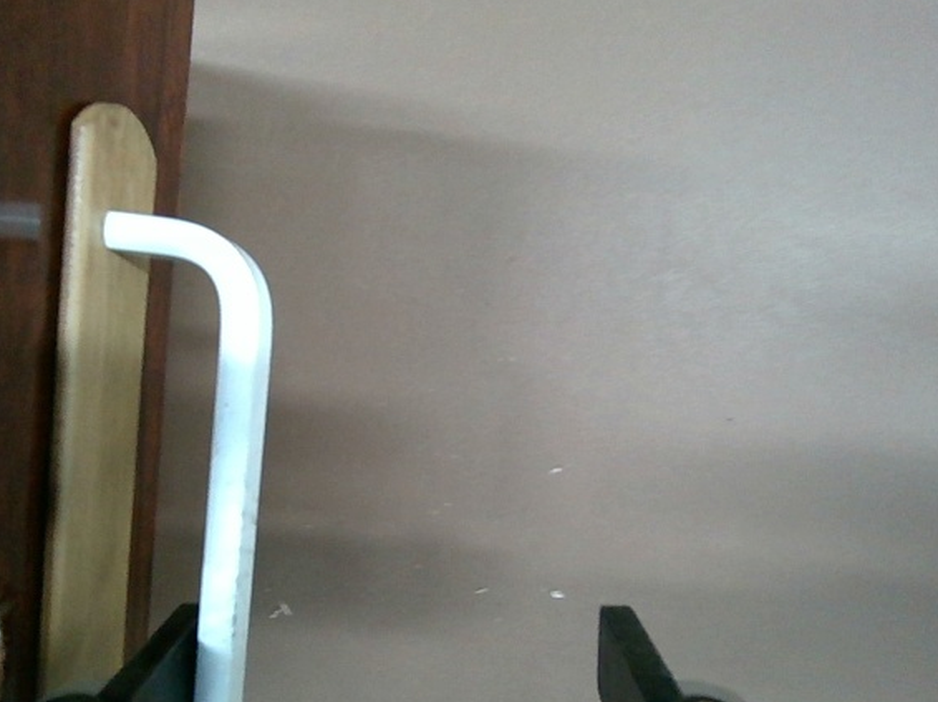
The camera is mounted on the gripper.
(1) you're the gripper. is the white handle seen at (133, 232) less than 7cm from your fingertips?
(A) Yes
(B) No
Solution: (B) No
